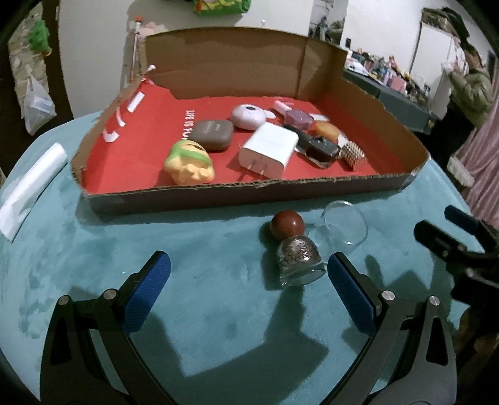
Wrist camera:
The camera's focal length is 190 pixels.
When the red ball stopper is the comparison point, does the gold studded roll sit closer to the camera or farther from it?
farther
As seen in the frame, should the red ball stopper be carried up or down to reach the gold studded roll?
up
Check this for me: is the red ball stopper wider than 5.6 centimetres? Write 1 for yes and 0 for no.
0
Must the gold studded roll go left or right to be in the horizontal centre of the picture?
left
